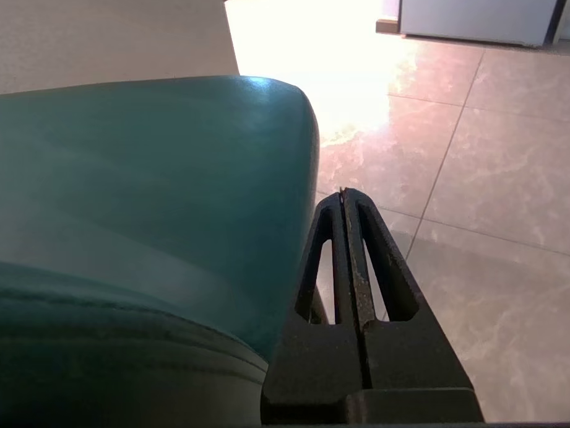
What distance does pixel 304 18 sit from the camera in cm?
213.7

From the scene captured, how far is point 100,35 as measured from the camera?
2.202 feet

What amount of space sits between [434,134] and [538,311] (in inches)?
26.55

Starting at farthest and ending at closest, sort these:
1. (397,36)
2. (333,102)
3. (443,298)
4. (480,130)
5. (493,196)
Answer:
(397,36) → (333,102) → (480,130) → (493,196) → (443,298)

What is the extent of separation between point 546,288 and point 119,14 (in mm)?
1002

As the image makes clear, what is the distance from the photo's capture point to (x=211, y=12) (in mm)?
873

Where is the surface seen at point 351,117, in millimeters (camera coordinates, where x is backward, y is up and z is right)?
(-1427, 346, 240)

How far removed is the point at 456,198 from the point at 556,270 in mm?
307

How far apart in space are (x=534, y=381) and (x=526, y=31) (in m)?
1.463

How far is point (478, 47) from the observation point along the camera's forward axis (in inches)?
66.16

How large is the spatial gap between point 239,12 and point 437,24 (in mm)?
1168

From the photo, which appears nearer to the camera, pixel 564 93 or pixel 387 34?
pixel 564 93

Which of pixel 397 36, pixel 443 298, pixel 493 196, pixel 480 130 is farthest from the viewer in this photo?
pixel 397 36

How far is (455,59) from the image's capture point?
1.627 meters

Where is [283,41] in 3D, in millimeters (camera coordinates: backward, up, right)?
(-1975, 846, -6)

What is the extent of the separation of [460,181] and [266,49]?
121.3cm

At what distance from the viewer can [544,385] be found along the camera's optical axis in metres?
0.707

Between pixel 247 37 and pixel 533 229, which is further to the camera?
pixel 247 37

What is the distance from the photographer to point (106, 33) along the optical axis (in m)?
0.678

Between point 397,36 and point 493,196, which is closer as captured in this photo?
point 493,196

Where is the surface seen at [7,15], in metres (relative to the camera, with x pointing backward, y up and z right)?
(-0.554, 0.262, -0.365)

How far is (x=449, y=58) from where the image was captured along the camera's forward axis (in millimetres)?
1642

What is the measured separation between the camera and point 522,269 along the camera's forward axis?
2.921 ft
